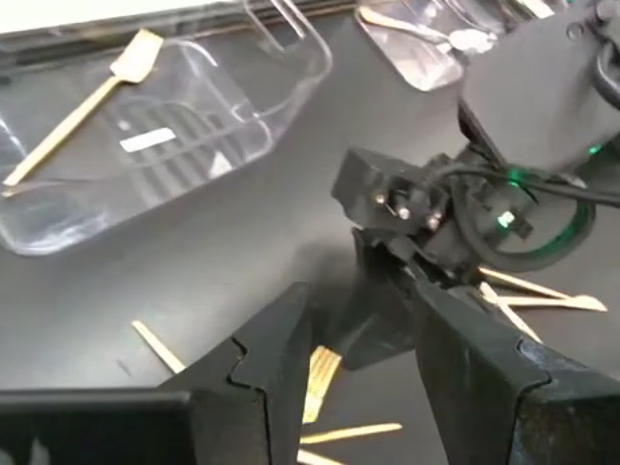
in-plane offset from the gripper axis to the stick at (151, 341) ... left: 12.6cm; down: 11.7cm
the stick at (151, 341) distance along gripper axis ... 15.2cm
